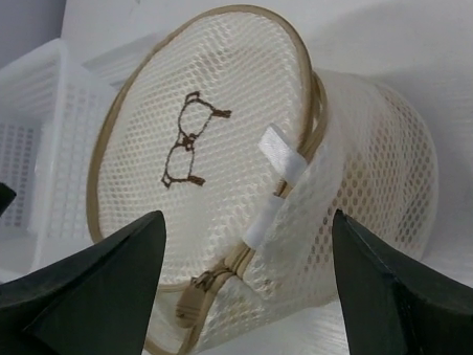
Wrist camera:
[request] How far are the tips of the gripper jaws from the laundry bag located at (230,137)?
(A) 2.4 inches (B) 4.9 inches (C) 3.4 inches
[reply] A
